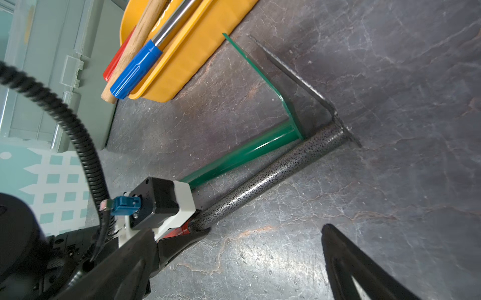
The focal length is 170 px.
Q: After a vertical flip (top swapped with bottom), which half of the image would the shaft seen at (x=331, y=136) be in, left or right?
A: right
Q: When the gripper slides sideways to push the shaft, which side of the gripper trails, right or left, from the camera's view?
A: left
